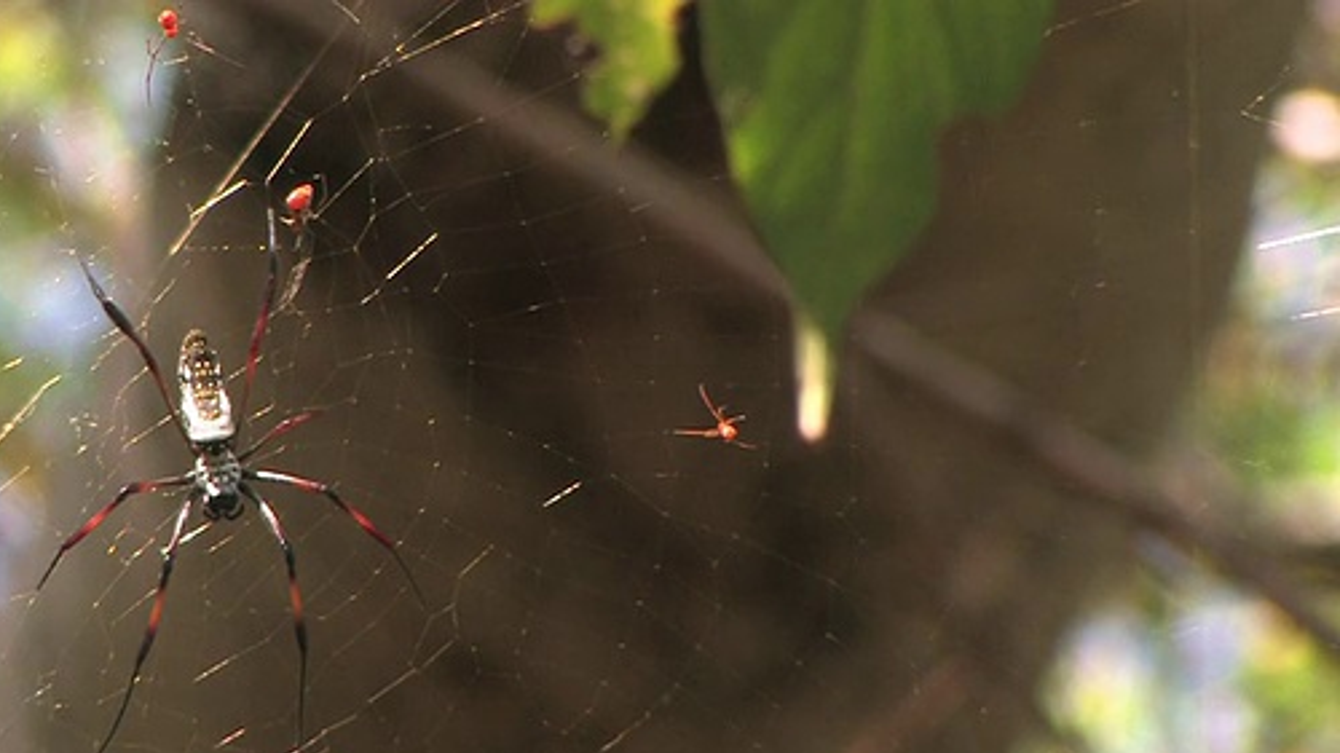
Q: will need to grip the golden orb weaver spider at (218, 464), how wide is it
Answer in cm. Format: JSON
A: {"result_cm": 4.9}
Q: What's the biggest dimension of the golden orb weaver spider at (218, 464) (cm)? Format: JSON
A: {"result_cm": 8.5}
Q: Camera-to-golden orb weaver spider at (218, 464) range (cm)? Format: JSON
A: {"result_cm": 42.2}
